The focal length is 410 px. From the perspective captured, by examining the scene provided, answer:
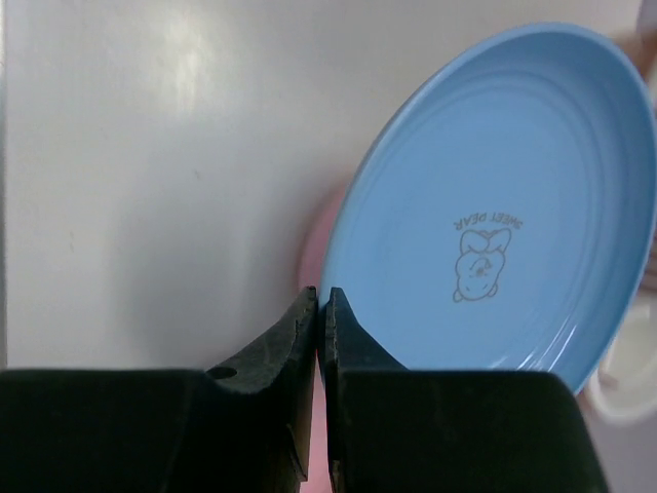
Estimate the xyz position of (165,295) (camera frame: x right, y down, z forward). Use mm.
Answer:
(-126, 37, 295)

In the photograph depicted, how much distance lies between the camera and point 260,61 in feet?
0.96

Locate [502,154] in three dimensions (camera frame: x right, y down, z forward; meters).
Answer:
(0.071, -0.038, 0.172)

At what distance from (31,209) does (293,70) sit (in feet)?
0.66

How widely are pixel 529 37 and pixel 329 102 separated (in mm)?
211

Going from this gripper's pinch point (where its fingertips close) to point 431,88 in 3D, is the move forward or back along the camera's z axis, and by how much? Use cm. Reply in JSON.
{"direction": "back", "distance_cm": 1.9}

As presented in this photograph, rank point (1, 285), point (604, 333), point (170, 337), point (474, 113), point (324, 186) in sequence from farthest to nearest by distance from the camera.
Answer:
point (324, 186) → point (170, 337) → point (1, 285) → point (604, 333) → point (474, 113)

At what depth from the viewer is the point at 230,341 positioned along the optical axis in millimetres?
331

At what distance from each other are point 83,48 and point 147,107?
45 mm

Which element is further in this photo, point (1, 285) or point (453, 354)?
point (1, 285)

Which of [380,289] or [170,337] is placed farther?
[170,337]

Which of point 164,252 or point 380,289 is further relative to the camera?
point 164,252

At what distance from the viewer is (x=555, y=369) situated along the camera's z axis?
224mm

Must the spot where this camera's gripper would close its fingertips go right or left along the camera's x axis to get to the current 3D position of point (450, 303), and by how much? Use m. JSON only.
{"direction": "right", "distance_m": 0.059}

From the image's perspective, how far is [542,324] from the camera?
223 mm

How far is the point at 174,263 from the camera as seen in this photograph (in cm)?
29.3

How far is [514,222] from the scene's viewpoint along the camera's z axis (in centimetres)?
19.2

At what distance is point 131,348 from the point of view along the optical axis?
29.1cm

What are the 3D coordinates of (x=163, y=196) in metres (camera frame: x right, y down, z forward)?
(-0.120, -0.033, 0.279)

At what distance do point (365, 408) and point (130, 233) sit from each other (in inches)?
11.11

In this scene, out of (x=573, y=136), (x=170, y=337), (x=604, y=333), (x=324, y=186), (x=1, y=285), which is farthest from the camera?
(x=324, y=186)

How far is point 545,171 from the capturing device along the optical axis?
18.8 centimetres

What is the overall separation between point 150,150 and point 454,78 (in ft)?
0.69

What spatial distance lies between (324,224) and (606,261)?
209mm

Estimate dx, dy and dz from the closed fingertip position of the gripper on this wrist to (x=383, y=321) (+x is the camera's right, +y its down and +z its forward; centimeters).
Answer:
(2.5, 1.5, 2.5)

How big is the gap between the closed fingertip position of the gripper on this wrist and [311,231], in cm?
19.6

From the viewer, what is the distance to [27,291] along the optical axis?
0.819 feet
